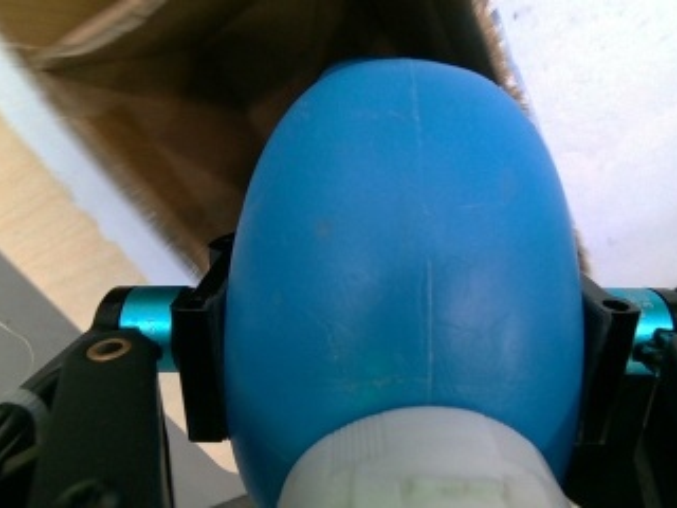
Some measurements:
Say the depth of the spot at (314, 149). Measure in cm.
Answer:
around 7.5 cm
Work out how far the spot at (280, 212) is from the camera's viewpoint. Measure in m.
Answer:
around 0.074 m
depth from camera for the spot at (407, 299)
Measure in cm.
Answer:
around 6.7 cm
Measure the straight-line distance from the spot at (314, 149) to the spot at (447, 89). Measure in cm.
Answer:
around 2.6 cm
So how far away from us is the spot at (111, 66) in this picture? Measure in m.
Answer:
around 0.136 m
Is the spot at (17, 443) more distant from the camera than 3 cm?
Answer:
yep
